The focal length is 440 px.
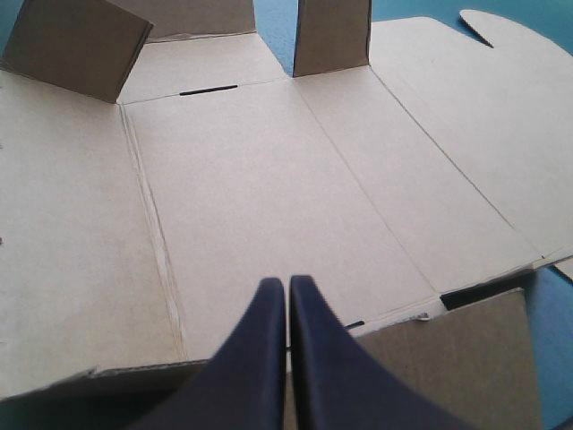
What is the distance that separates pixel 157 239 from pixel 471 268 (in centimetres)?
23.7

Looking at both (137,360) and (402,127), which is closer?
(137,360)

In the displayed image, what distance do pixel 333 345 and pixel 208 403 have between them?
0.027 m

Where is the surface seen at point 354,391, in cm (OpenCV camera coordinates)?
(1.1, 3.0, 6.7)

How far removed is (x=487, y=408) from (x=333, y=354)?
22.9 cm

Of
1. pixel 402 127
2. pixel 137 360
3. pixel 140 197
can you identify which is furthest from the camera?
pixel 402 127

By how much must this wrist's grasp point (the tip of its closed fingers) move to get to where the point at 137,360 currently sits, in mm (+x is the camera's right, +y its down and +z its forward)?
(-88, 68, 145)

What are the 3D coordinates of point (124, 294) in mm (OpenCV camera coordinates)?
(-103, 66, 291)

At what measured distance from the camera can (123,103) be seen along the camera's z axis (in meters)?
0.435

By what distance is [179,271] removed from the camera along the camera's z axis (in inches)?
12.35

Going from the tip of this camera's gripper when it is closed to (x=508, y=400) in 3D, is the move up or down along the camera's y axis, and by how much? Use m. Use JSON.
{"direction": "down", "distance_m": 0.090}

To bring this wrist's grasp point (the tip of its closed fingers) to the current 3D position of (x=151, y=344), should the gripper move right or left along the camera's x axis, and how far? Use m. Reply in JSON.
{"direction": "left", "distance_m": 0.083}

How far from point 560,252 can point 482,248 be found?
6.3cm

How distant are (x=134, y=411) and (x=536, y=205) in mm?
350

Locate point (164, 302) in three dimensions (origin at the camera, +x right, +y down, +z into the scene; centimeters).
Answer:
(-8.0, 7.3, 29.8)

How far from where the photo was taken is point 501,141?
44.4 cm

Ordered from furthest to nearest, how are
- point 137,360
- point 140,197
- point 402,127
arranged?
point 402,127
point 140,197
point 137,360

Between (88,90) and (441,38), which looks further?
(441,38)

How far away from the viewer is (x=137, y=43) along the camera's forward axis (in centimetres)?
40.3

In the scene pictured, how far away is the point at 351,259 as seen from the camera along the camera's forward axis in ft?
1.092

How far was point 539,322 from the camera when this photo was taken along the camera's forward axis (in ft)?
1.018

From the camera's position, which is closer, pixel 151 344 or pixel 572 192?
pixel 151 344

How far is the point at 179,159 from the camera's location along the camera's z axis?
0.388m

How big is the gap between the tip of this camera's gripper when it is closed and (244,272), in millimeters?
201

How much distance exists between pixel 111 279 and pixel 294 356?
22.4 cm

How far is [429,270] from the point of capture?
1.089 ft

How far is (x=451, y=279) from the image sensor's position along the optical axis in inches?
12.91
